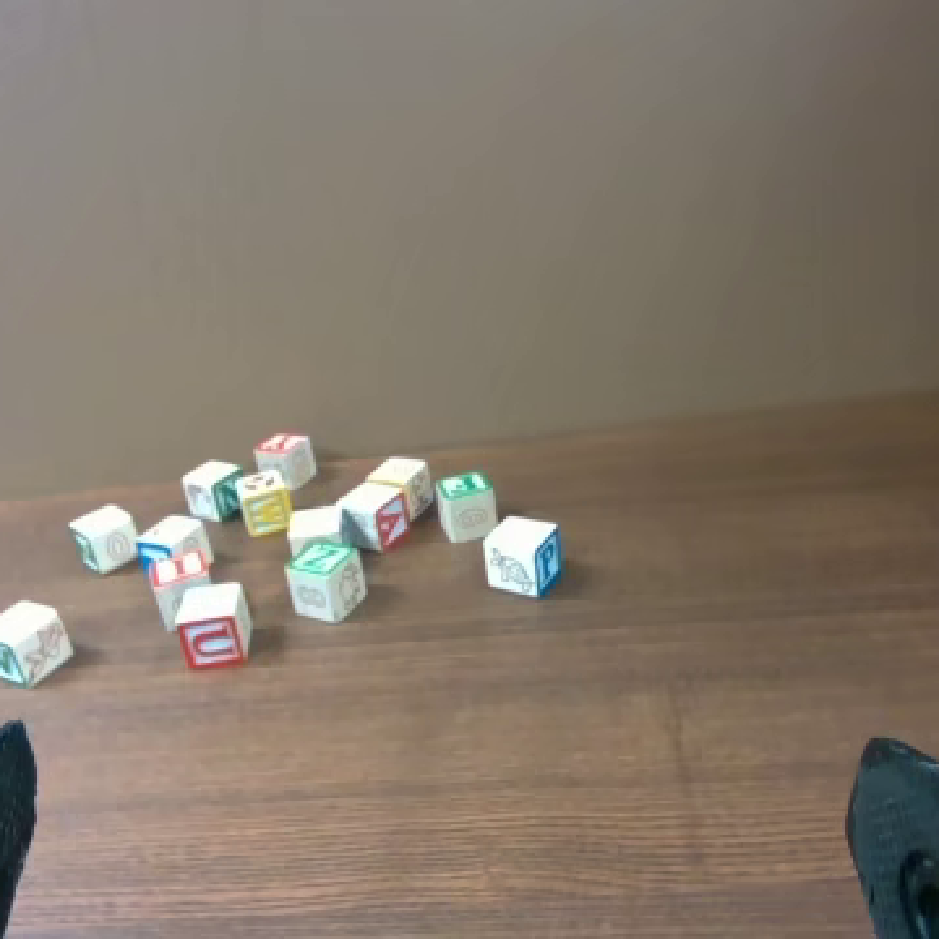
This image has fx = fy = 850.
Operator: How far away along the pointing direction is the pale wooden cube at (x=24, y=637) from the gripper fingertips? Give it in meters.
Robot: Looks like 0.284m.
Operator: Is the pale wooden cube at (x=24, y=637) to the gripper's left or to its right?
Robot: Left, as far as I can tell.
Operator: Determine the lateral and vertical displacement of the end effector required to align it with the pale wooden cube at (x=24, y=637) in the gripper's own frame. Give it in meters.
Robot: It's 0.217m to the left and 0.189m down.
